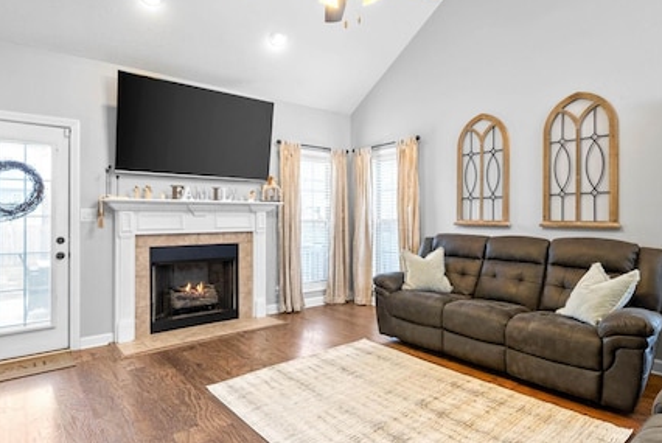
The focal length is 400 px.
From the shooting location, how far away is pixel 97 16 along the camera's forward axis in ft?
11.7

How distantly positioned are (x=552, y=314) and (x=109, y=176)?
4.15m

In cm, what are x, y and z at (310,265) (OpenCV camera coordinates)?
(-27, 60, 559)

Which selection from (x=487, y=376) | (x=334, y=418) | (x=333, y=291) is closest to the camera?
(x=334, y=418)

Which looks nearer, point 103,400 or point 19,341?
point 103,400

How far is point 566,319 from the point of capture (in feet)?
9.29

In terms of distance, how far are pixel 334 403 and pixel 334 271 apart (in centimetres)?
300

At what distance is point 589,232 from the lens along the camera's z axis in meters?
3.47

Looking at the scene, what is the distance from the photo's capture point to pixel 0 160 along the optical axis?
3.57 m

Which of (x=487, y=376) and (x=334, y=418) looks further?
(x=487, y=376)

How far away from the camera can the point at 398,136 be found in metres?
5.21

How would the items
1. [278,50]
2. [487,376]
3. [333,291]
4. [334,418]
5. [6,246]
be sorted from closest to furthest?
[334,418] < [487,376] < [6,246] < [278,50] < [333,291]

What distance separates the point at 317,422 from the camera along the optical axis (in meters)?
2.45

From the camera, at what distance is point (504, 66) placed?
4.04m

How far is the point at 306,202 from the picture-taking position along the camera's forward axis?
554 centimetres

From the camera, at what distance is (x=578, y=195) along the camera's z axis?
352cm

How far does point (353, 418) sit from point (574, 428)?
1.28 meters

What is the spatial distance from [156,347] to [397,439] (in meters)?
2.61

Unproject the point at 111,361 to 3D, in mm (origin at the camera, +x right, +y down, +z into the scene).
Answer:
(-1881, 1201, 3572)

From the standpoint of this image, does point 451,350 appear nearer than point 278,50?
Yes

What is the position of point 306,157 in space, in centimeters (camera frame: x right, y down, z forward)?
(-31, -87, 550)

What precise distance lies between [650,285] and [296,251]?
3659 mm

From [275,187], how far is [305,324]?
170 cm
